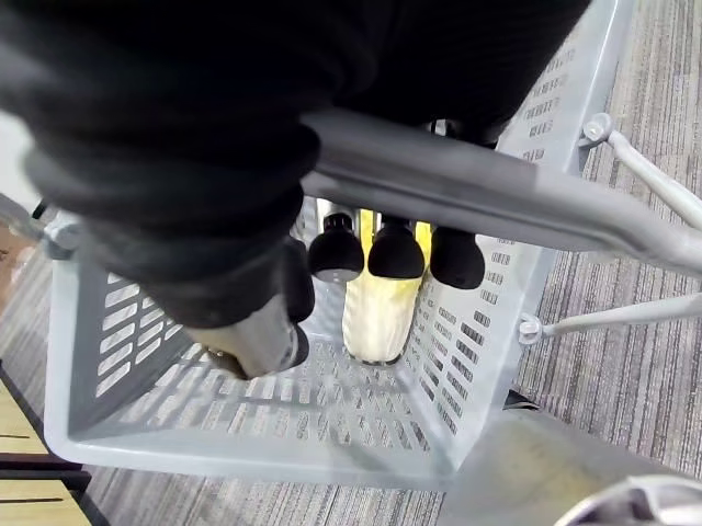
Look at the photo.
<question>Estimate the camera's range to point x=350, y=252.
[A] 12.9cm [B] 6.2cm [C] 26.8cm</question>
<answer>[A]</answer>
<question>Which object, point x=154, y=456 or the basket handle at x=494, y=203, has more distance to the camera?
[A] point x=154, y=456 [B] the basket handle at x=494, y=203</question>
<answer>[A]</answer>
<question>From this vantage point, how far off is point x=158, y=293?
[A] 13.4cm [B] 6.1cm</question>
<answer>[B]</answer>
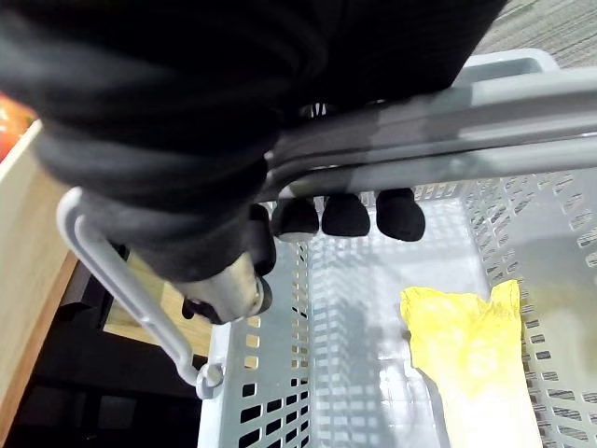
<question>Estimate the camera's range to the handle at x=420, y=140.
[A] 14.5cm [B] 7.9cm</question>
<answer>[B]</answer>
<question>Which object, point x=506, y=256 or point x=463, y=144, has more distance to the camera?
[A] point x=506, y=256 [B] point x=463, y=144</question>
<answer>[A]</answer>
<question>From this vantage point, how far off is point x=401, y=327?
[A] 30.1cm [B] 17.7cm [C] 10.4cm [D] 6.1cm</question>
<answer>[A]</answer>
